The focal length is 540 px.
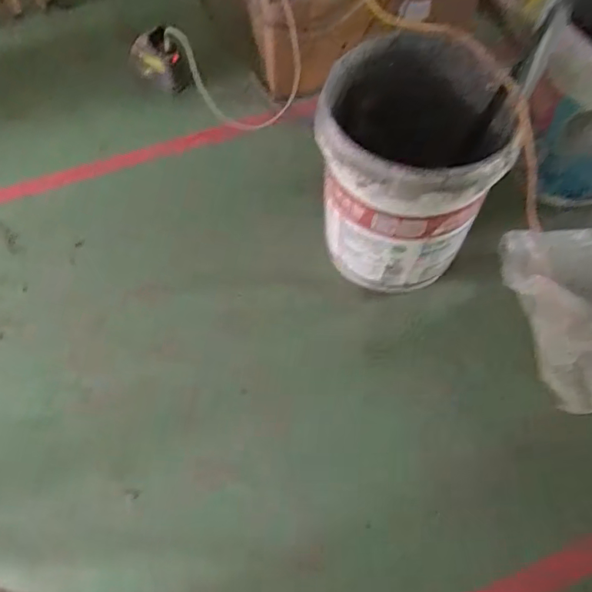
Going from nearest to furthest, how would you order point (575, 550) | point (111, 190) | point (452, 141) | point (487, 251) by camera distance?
point (575, 550)
point (452, 141)
point (487, 251)
point (111, 190)

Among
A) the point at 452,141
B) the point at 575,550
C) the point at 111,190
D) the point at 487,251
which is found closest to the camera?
the point at 575,550

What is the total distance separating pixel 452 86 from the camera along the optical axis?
0.953 metres

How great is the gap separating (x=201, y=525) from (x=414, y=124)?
789 millimetres

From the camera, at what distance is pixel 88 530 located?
84.9cm

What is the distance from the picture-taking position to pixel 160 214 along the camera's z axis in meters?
1.226

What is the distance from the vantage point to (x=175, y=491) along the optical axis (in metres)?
0.880

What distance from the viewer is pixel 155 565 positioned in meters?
0.828

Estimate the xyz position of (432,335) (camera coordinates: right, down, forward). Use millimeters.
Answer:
(258, 75, 1019)

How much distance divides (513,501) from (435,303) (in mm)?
379

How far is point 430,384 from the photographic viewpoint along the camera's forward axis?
3.035 feet

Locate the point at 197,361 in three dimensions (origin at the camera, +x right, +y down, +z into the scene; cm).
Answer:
(-18.1, 12.0, 98.5)

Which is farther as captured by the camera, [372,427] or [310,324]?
[310,324]

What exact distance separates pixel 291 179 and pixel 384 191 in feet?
1.435

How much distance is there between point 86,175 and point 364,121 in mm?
711

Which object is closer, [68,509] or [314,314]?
[68,509]

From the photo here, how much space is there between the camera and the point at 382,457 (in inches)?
35.27

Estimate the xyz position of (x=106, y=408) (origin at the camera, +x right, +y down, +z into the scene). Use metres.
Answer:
(-0.327, 0.194, 0.930)

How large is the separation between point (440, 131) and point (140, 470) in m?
0.804

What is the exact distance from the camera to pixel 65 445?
0.904 metres

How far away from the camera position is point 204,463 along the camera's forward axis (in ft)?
2.922

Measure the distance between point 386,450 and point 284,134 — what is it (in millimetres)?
753

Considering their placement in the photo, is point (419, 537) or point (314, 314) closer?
point (419, 537)
